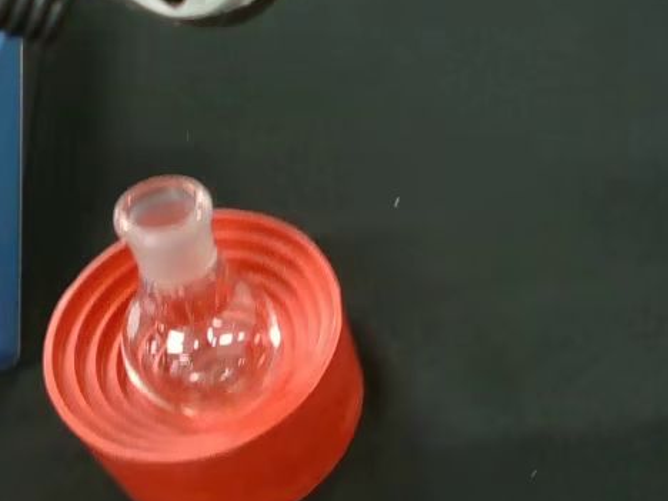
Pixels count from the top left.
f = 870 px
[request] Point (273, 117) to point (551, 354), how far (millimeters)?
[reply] 173 millimetres
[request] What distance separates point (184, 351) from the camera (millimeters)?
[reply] 265 millimetres
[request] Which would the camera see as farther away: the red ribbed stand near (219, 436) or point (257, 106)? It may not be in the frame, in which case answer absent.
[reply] point (257, 106)
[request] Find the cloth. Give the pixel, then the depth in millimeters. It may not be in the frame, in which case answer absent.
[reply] absent
